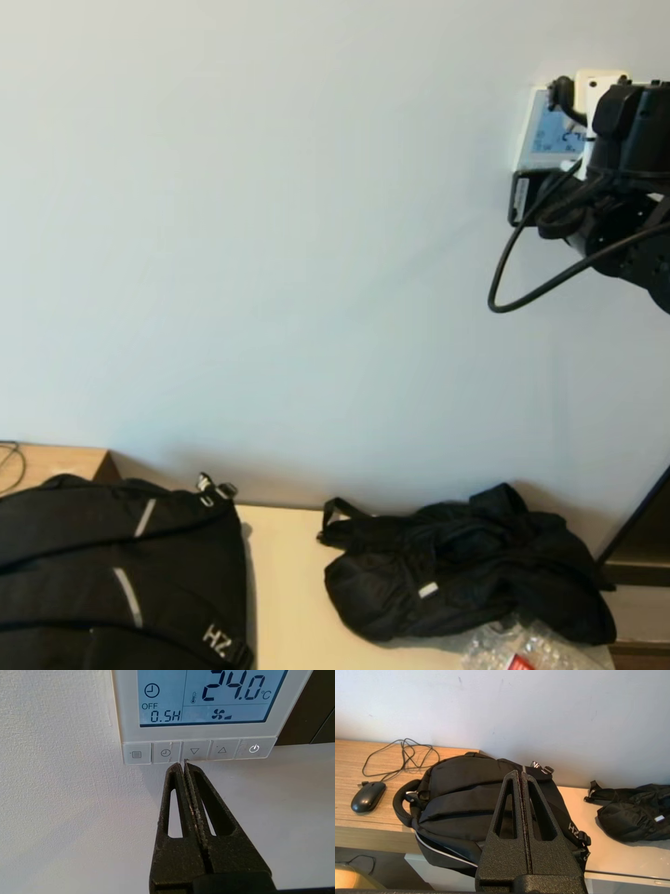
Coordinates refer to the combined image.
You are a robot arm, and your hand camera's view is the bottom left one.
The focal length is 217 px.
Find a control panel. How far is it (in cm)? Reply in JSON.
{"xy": [205, 733], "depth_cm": 10.8}
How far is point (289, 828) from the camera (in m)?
0.22
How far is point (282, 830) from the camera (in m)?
0.23
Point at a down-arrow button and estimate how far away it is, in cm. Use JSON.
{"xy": [194, 751], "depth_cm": 11.6}
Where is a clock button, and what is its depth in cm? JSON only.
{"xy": [166, 752], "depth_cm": 11.5}
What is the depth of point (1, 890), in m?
0.26
